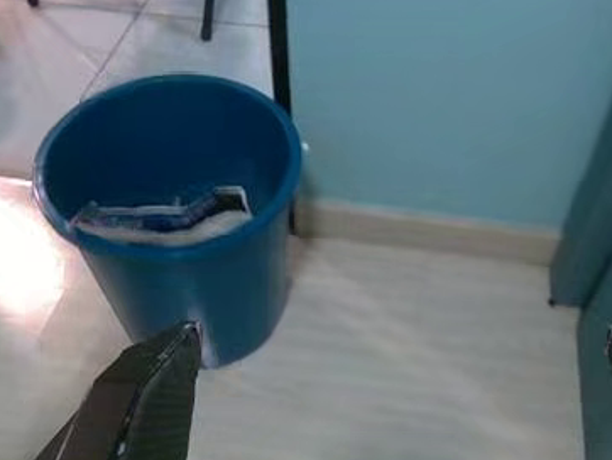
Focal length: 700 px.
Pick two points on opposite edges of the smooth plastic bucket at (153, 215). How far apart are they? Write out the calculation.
True span ≈ 25.5 cm
Edges: (39, 203), (288, 230)
Span in the image = sqrt((288 - 39)^2 + (230 - 203)^2) = 250 px
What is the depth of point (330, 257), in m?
0.99
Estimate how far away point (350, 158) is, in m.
0.92
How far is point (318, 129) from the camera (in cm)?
88.5
